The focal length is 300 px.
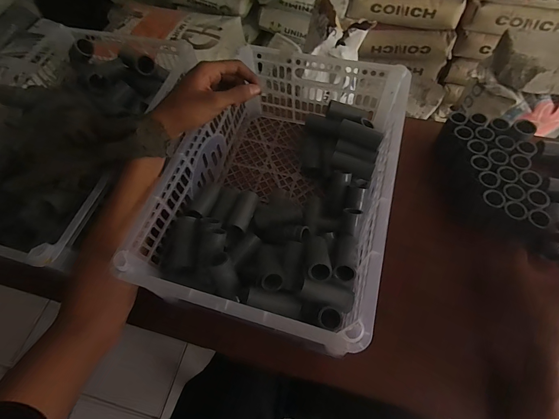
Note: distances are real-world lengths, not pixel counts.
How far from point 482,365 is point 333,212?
0.277 m

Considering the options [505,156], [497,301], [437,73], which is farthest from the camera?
[437,73]

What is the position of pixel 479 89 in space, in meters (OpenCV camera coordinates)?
(0.629, -0.377, 0.955)

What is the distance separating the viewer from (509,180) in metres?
0.439

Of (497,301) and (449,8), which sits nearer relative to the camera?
(497,301)

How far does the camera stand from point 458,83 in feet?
4.227

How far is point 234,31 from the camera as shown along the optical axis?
112.3 cm

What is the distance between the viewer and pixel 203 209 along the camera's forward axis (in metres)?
0.440

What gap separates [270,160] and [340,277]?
267 mm

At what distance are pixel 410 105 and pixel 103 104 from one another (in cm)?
93.6

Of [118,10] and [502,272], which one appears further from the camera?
[118,10]

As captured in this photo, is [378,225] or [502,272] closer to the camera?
[378,225]

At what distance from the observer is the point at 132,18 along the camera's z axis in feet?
3.745

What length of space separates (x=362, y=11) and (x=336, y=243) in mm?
1087

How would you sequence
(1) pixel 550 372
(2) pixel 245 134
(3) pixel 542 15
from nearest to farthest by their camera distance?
1. (1) pixel 550 372
2. (2) pixel 245 134
3. (3) pixel 542 15

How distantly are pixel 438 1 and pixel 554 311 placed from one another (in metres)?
1.119

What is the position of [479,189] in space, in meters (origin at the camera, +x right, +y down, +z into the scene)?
(0.287, -0.028, 0.436)

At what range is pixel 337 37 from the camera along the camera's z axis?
86.0 cm

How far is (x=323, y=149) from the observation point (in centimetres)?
51.8

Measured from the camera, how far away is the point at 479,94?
3.146ft

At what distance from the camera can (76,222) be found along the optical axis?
1.156 ft

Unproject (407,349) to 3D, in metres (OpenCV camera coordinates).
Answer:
(0.184, 0.203, 0.437)

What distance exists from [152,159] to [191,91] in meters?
0.097
